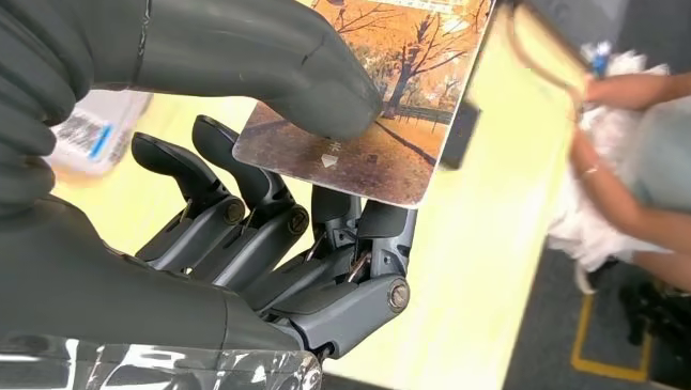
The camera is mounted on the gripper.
1. Estimate depth: the spot at (133, 214). Measure in cm. Just the number.
32.0
2. Which is farther out, the spot at (464, 301) or the spot at (593, 117)?
spot at (593, 117)
3. the depth at the spot at (463, 331) in cm? Just the number.
48.3
